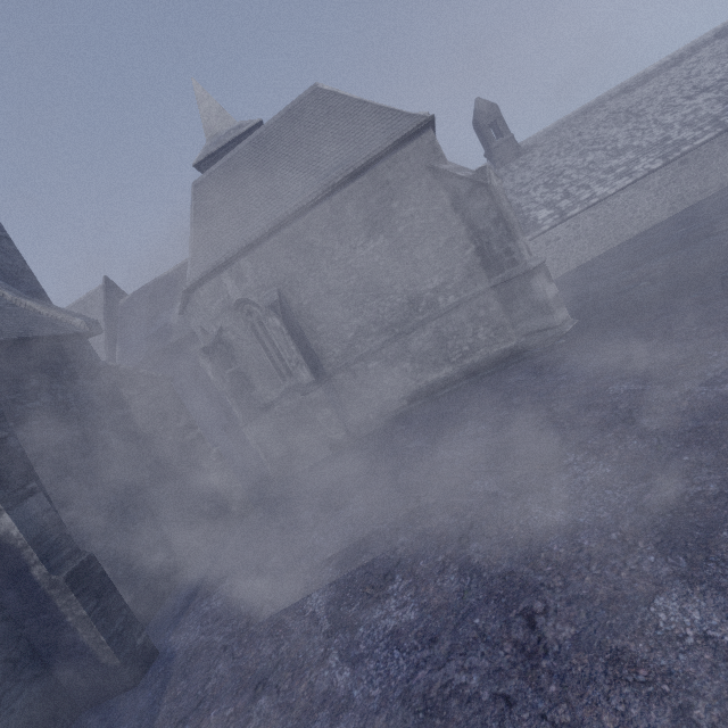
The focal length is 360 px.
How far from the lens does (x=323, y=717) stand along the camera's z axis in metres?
3.95

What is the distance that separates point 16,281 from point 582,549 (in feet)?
55.2

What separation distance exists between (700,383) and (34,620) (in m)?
11.6

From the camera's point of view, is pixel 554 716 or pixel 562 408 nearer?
pixel 554 716

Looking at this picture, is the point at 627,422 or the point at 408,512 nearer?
the point at 627,422

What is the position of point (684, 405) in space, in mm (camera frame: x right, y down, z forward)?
(4886, 634, 5555)

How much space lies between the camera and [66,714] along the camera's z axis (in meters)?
6.09

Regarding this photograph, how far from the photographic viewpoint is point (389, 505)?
736 centimetres

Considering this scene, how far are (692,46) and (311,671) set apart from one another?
40378 millimetres

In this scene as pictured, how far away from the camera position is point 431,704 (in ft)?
11.5

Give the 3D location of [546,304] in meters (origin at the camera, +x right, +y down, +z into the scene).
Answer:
(5.18, -1.70, 10.34)

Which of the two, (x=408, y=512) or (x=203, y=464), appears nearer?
(x=408, y=512)

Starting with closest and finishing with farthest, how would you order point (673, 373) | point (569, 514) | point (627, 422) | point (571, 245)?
point (569, 514) → point (627, 422) → point (673, 373) → point (571, 245)

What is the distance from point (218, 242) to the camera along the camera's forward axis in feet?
45.1

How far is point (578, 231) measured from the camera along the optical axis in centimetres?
2148

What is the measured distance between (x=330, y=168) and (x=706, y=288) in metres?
11.1

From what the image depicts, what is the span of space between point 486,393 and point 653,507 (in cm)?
621

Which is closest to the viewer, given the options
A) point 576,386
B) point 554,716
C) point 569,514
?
point 554,716

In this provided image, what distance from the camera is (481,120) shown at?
25844mm

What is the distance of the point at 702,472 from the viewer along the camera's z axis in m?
4.30

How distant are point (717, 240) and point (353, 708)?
1666cm

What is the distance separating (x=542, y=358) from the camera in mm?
10562

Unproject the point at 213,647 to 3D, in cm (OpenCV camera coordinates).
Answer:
(-251, 473, 607)
